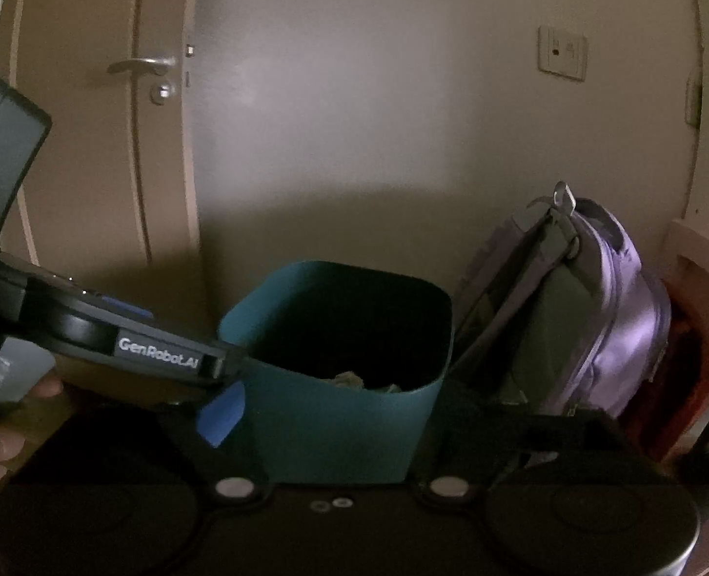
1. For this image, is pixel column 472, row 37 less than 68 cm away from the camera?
Yes
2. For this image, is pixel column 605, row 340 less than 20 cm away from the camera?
No
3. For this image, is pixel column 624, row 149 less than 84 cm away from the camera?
Yes
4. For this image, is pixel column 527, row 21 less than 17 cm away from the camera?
No
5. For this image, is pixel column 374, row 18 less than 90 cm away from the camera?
Yes
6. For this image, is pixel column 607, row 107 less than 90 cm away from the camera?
Yes
